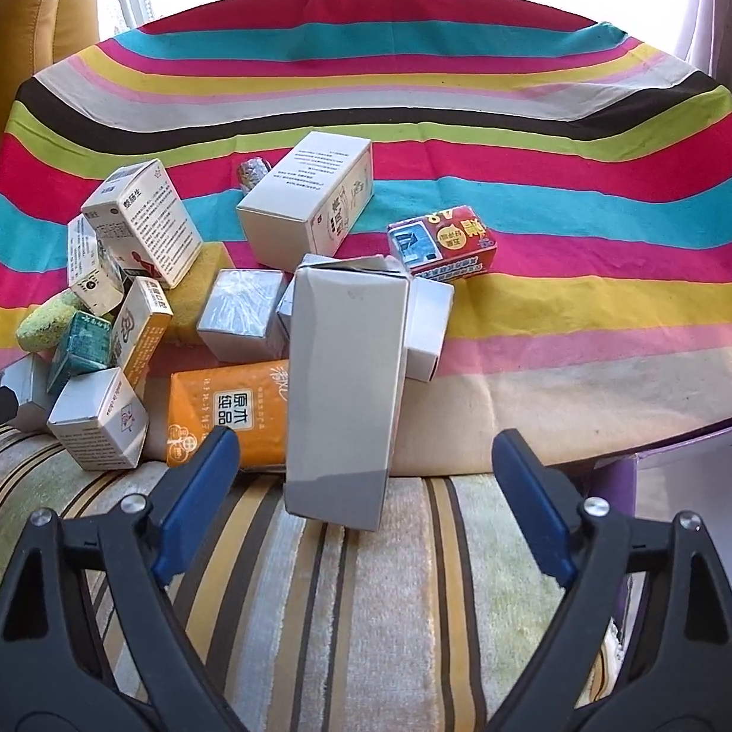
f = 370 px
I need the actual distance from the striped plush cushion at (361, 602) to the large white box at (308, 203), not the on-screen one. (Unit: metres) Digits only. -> 0.192
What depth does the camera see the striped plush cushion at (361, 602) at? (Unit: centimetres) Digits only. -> 9.6
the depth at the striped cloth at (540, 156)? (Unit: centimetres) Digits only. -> 31.3
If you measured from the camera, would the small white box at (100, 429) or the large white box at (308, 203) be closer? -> small white box
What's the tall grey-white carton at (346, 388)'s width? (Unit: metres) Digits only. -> 0.034
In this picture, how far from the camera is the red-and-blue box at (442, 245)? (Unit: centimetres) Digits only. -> 20.6
